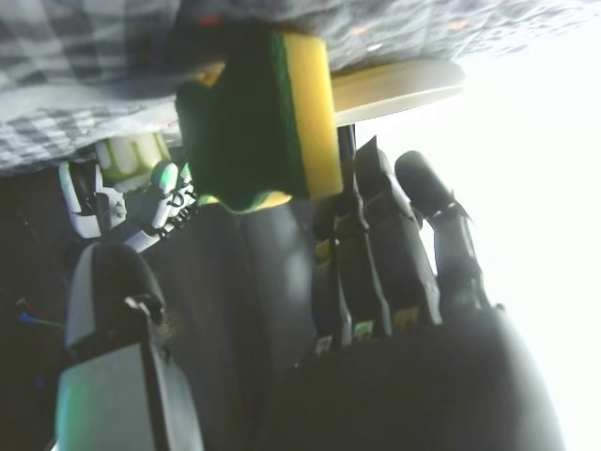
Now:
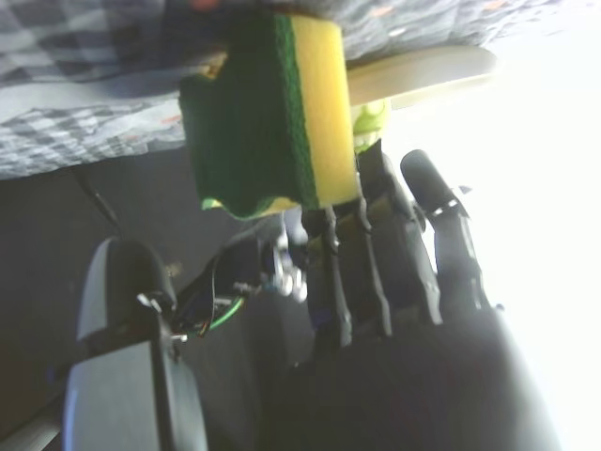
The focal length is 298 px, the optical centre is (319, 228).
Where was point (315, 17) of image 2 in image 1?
[303, 34]
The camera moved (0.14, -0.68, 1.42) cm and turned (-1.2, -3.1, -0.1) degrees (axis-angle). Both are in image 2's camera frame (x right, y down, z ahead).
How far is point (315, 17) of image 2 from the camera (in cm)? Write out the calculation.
Match in image 1: (303, 34)
Lens distortion: too large to triangulate
Depth ~ 9.3 cm
